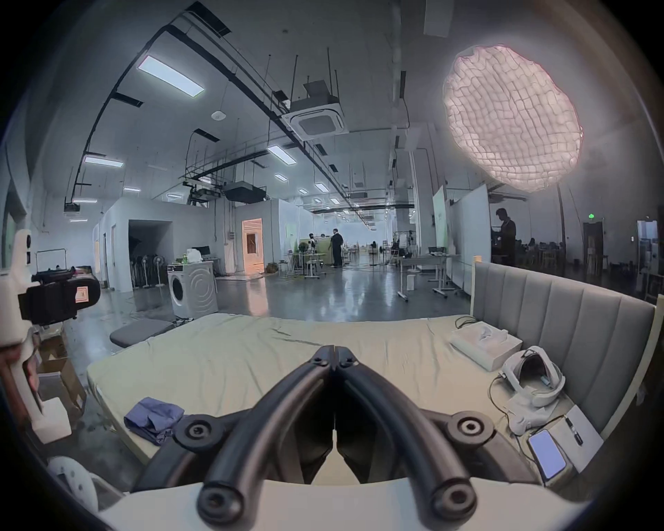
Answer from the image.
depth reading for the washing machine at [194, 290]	7.8 feet
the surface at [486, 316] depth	2.8 feet
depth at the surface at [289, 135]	12.6 feet
